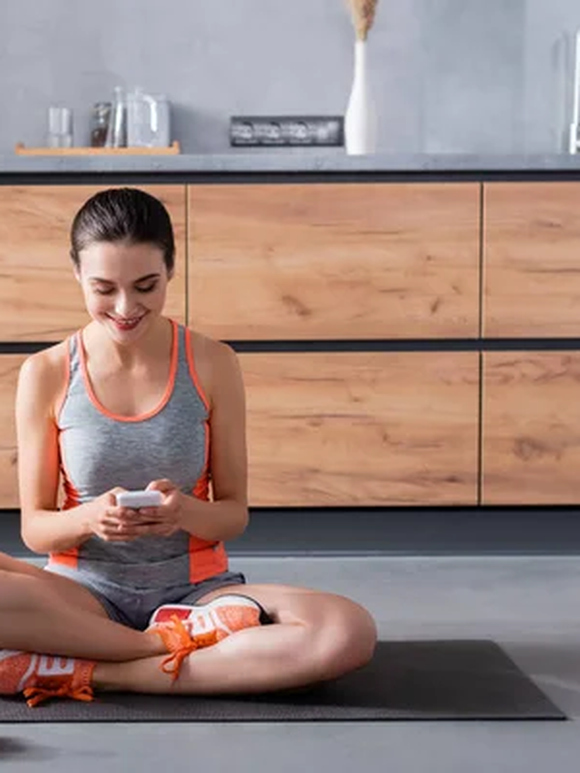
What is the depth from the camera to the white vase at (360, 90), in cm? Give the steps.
Edges: (359, 40), (358, 155)
True size parallel to the image plane ≈ 29.1 cm
Size in the image = √((359 − 358)² + (155 − 40)²) = 115 px
Focal length ≈ 1510 px
Depth = focal length × true size ÷ size in the image = 1510 × 29.1 ÷ 115 = 382.1 cm
